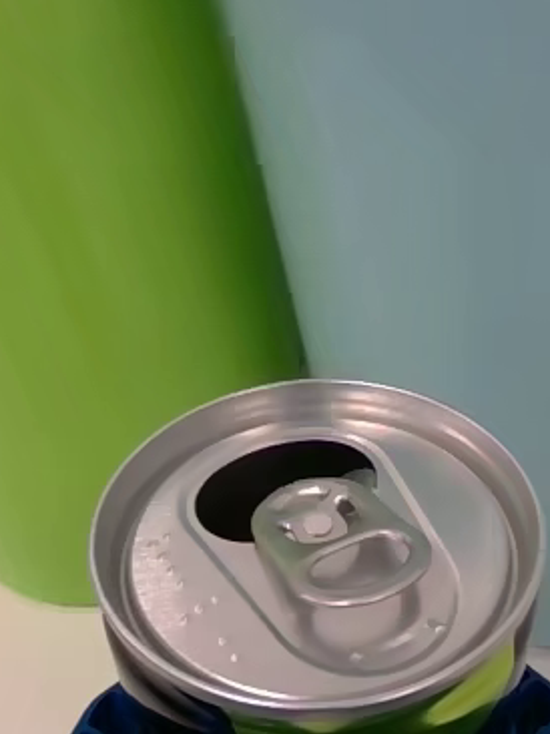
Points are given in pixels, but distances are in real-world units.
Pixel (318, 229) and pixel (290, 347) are 0.10 metres apart.
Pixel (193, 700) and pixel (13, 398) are 0.17 metres apart.
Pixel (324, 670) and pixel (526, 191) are 0.11 metres apart.
